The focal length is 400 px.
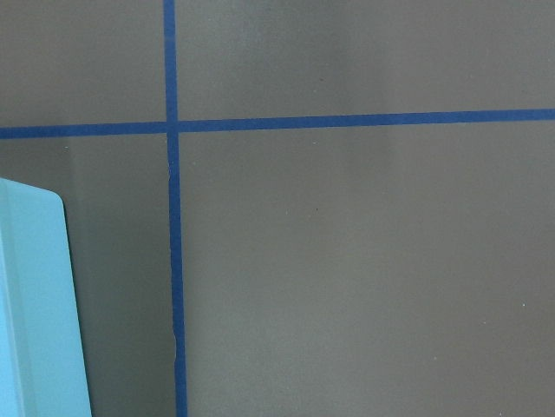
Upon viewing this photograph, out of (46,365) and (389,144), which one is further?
(389,144)

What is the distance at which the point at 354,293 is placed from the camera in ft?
1.176

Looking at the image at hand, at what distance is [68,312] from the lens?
0.328 meters

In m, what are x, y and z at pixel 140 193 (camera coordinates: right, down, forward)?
(-0.121, -0.012, 0.353)

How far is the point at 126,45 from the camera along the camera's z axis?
35.3 cm

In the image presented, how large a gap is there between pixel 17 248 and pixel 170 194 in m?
0.125

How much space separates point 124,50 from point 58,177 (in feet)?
0.413

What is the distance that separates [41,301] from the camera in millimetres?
285

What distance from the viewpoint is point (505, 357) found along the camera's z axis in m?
0.362

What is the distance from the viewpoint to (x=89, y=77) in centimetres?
35.2

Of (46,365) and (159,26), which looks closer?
(46,365)

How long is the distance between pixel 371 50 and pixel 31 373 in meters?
0.362

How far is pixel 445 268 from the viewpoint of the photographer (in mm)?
360

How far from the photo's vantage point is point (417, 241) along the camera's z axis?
1.180 feet

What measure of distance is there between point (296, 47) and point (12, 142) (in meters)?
0.264

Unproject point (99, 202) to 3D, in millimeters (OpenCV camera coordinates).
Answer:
(-157, -4, 352)

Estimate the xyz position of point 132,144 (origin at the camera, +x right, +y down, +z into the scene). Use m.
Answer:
(-0.128, -0.055, 0.353)

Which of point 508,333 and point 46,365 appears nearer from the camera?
point 46,365

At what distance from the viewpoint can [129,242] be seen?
35.3 centimetres

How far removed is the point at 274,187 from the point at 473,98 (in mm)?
197

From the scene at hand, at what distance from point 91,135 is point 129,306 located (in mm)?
154
